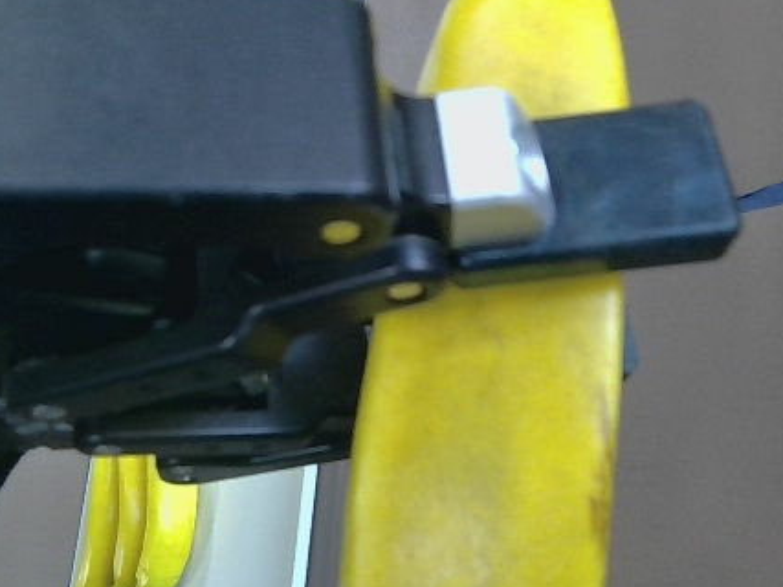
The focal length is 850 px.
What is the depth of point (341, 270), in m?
0.12
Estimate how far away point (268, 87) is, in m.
0.10
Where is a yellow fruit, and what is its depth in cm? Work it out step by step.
Pixel: (173, 503)
Edges: (145, 531), (192, 537)
Span in the image = sqrt((192 - 145)**2 + (537 - 531)**2) = 47 px
True span ~ 3.6 cm
Distance from the camera = focal length * true span / span in the image = 850 * 3.6 / 47 = 65.1 cm
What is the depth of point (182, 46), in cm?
10.1
